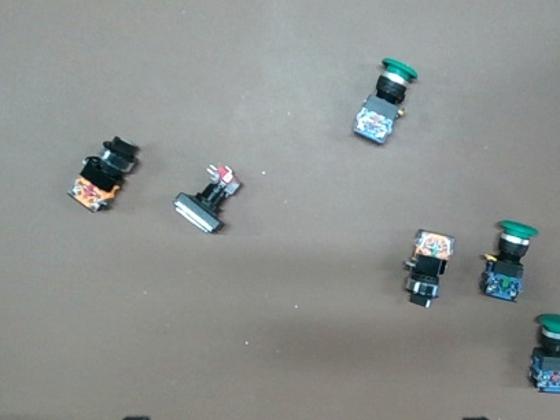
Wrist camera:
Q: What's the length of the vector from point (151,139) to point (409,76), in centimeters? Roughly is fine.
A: roughly 27 cm
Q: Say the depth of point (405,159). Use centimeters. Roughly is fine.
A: roughly 54 cm
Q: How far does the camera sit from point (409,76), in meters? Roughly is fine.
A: roughly 0.51 m
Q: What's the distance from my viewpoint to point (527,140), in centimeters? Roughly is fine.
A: roughly 52 cm
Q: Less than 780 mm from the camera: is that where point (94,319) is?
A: yes
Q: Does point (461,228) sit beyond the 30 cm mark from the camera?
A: yes
